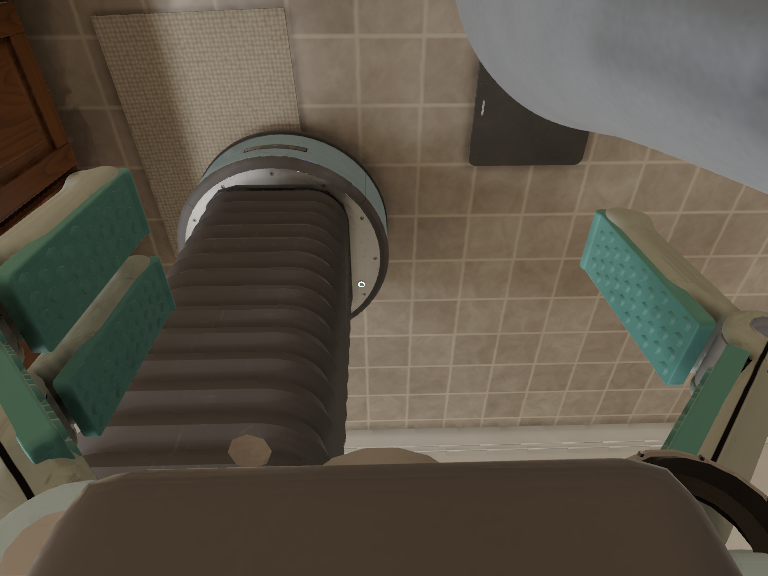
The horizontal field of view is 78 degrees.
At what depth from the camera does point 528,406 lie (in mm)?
1863

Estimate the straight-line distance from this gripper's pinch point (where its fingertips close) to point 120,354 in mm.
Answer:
70

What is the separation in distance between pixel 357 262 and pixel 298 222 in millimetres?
267

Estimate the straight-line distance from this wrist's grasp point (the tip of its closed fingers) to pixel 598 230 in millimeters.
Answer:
61

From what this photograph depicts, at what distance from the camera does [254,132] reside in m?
1.184

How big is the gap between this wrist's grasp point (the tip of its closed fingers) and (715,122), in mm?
185

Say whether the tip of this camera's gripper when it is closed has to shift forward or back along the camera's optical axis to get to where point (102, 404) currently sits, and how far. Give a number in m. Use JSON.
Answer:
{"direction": "back", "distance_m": 0.026}

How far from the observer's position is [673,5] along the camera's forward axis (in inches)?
8.62

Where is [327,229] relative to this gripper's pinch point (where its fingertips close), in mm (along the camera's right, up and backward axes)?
(-107, 101, -786)

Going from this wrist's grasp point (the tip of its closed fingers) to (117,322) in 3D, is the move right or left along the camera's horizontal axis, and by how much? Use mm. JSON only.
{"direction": "left", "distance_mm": 60}

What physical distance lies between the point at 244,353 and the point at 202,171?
795 mm

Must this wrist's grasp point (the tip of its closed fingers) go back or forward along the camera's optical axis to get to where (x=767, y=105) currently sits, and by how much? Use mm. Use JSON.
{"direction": "forward", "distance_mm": 50}

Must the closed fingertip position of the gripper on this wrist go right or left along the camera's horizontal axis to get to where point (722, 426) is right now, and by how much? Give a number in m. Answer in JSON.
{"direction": "right", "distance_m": 0.054}

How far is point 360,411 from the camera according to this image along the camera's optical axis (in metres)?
1.852

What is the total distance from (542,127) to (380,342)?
851 millimetres

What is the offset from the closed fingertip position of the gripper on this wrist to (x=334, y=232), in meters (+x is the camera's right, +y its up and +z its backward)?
(-0.095, 0.096, -0.797)

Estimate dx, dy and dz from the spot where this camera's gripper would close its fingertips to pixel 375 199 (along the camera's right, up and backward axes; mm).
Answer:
(-17, 199, -1000)

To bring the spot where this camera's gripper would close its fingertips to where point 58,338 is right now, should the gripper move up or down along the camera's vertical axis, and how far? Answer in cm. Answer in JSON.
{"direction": "down", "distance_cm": 2.3}

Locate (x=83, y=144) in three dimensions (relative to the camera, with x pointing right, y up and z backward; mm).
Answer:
(-764, 365, -1196)

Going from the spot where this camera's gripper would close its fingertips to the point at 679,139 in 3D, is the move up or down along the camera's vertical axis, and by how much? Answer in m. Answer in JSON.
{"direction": "up", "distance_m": 0.066}
